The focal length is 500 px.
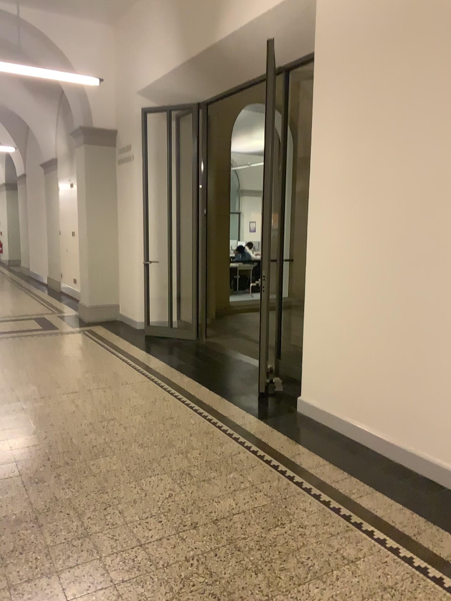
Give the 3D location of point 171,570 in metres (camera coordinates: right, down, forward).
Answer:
(-0.24, 1.25, 2.26)

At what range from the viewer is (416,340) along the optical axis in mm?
3201

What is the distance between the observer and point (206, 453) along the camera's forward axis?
11.3 feet

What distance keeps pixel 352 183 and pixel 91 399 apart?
2.84 meters

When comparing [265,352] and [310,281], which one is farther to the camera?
[265,352]

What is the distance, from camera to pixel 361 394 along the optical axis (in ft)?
11.9

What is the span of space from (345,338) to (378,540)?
5.09 feet

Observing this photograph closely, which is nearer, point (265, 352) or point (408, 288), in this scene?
point (408, 288)

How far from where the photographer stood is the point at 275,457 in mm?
3402

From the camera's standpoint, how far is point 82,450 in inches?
136

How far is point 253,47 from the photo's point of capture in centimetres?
473

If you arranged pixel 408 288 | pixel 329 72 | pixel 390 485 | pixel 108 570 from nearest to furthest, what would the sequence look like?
pixel 108 570, pixel 390 485, pixel 408 288, pixel 329 72

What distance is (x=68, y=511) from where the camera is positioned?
2701 millimetres

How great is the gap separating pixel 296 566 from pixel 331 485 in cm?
78

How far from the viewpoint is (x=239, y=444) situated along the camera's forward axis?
3607 millimetres

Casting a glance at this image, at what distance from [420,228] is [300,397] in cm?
183

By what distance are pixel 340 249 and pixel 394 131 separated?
3.00ft

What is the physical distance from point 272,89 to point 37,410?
3.37m

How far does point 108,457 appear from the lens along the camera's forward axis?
334 cm

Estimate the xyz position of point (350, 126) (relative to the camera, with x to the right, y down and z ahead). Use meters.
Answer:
(0.89, -1.19, 3.58)

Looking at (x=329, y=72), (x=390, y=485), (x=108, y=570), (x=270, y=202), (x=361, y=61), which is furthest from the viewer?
(x=270, y=202)

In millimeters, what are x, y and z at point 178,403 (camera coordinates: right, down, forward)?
(-403, 962, 4387)

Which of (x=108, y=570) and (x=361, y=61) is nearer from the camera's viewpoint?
(x=108, y=570)
